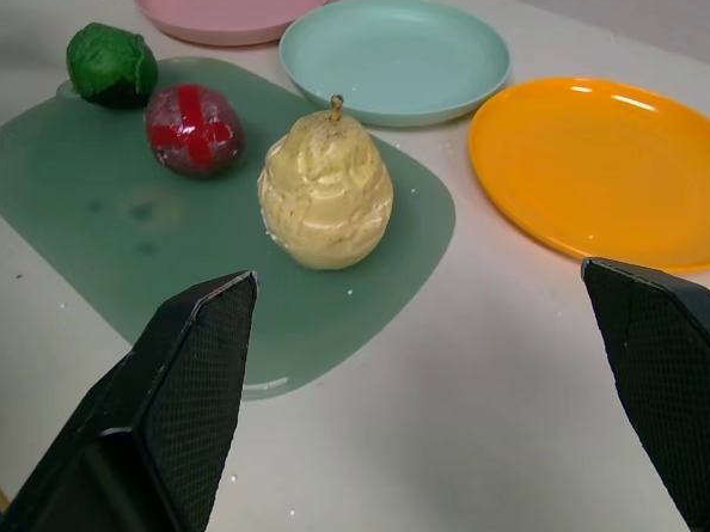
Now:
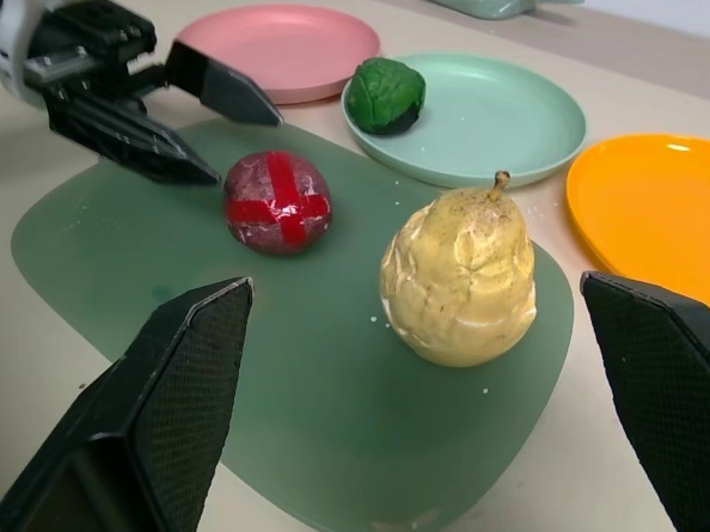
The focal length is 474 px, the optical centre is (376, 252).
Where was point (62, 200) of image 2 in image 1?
[20, 129]
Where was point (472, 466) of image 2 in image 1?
[321, 346]
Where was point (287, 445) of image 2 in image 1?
hidden
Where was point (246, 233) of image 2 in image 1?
[163, 156]
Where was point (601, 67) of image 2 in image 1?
[553, 12]
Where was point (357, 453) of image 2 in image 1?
hidden
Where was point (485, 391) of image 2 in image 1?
[350, 291]
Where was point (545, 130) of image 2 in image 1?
[470, 72]
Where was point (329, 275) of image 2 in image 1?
[238, 195]
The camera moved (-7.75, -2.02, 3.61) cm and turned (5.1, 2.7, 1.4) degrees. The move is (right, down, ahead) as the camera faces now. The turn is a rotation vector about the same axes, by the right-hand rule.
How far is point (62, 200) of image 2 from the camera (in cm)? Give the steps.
Match in image 1: (20, 129)
Lens distortion: small
Corrected for the turn = (20, 129) rotated by (-5.1, -2.7, -1.4) degrees = (-12, 179)
Parallax in x = -12 − 62 = -74 px
Pixels from centre = -12 − 376 = -388 px
Depth = (focal length × move right − pixels from centre × move ahead) / parallax = (474 × (-7.75) − (-388) × 3.61) / (-74) = (-3673.5 − (-1400.68)) / (-74) = -2272.82 / (-74) = 30.7 cm
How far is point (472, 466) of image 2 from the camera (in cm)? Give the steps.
Match in image 1: (321, 346)
Lens distortion: small
Corrected for the turn = (321, 346) rotated by (-5.1, -2.7, -1.4) degrees = (300, 393)
Parallax in x = 300 − 472 = -172 px
Pixels from centre = 300 − 376 = -76 px
Depth = (focal length × move right − pixels from centre × move ahead) / parallax = (474 × (-7.75) − (-76) × 3.61) / (-172) = (-3673.5 − (-274.36)) / (-172) = -3399.14 / (-172) = 19.8 cm
